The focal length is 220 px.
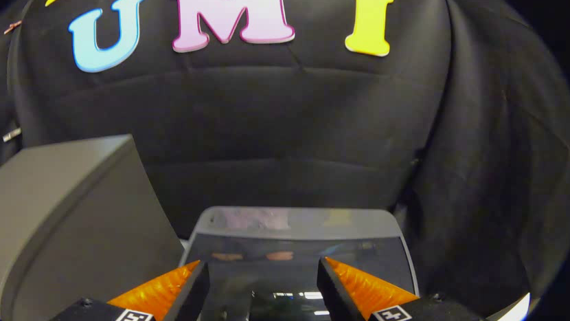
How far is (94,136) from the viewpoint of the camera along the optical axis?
0.50m

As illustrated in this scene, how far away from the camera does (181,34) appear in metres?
0.40

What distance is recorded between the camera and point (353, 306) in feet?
0.26

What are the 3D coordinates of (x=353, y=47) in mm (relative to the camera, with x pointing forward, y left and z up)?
(454, -173, 317)

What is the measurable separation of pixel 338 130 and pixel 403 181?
13.83 inches

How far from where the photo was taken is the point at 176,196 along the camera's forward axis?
651 mm

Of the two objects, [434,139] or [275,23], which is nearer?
[275,23]

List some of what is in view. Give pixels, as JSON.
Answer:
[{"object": "washing machine", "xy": [299, 242]}, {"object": "grey box", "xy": [59, 222]}]

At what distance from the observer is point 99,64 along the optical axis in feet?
1.24

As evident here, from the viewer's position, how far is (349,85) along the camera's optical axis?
1.713 feet

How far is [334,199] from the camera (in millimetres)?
712

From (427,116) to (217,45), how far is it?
0.65 m

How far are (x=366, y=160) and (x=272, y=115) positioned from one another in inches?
12.75

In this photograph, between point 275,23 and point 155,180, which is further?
point 155,180

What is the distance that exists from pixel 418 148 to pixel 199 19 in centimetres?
76.1

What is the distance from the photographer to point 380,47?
1.513 feet

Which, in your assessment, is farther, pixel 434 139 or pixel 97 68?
pixel 434 139

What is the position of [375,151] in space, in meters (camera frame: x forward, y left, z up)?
(0.634, -0.278, 0.033)
